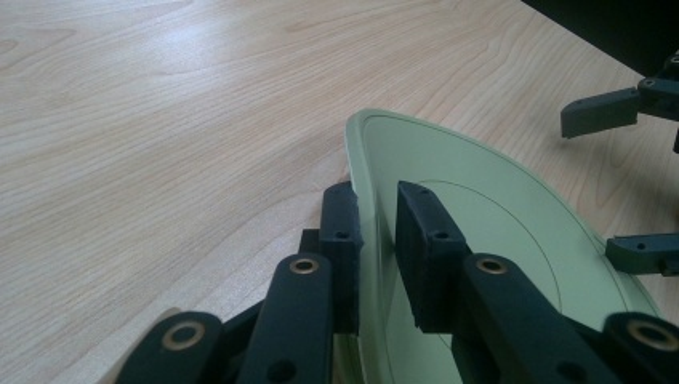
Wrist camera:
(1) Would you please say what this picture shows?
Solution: The picture shows black gripper fingers at the edge of a pale green, plate-like object on a light wood-grain table.
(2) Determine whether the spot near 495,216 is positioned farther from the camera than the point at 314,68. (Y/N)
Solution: N
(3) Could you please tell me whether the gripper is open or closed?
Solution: The gripper is partly closed, with its fingers on either side of the rim of a green object.
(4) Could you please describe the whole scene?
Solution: A pale green, plate-like object with a raised rim is tilted above a light wood-grain tabletop, with two black gripper fingers on either side of its rim. Parts of another black gripper are visible on the right, with one of its fingers by the object's far edge. A dark area fills the upper right corner beyond the table.
